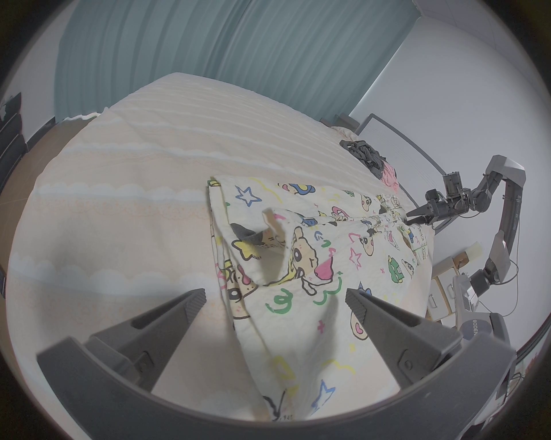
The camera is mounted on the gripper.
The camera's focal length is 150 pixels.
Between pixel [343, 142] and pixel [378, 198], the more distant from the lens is pixel [343, 142].
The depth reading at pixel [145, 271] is seven centimetres.
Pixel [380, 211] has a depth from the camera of thirty-one centimetres.
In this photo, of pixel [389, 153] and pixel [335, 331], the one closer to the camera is pixel [335, 331].
